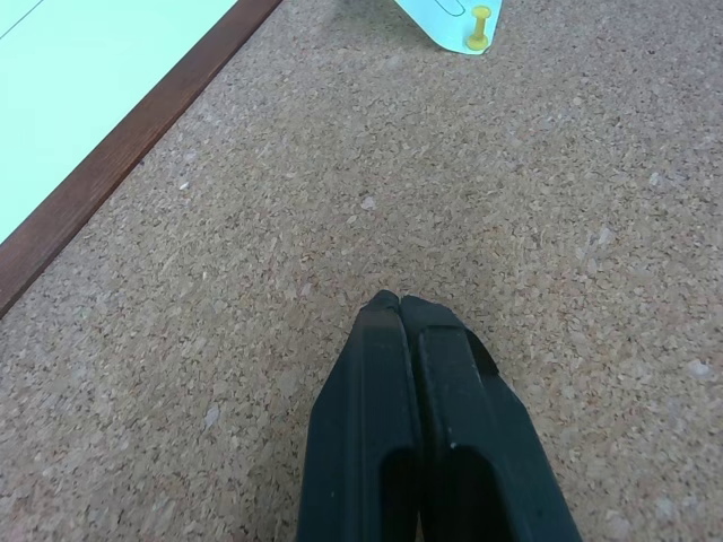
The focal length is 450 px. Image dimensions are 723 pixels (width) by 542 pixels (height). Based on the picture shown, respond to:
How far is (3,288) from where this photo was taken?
0.120 metres

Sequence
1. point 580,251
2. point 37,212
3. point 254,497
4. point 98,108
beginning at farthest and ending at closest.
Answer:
point 98,108 → point 37,212 → point 580,251 → point 254,497

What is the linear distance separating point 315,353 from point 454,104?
0.303 ft

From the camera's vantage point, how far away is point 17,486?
0.094m

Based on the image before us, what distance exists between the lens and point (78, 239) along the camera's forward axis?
12.9 centimetres

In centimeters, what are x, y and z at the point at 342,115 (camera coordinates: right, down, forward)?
(-0.6, -5.2, 14.5)

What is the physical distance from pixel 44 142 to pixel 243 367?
5.02 inches

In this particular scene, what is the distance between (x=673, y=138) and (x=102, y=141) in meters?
0.179

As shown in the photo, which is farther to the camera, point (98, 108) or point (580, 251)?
point (98, 108)

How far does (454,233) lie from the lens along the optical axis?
116 millimetres

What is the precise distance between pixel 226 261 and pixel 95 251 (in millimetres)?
41

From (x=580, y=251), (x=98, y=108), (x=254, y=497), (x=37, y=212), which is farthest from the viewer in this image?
(x=98, y=108)

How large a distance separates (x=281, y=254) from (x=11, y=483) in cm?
7.8

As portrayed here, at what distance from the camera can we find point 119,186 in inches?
5.46

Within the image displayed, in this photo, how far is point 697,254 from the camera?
0.105 meters

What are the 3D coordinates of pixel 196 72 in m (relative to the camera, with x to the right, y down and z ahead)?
(-0.062, -0.076, 0.165)

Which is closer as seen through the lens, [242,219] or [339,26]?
[242,219]

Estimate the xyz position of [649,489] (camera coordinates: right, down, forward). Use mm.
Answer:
(53, 40, 81)

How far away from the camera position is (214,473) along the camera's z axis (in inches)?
3.59

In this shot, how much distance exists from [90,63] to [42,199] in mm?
79

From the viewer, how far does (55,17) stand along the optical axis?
21.2 cm

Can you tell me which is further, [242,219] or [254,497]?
[242,219]

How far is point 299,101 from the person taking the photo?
151mm
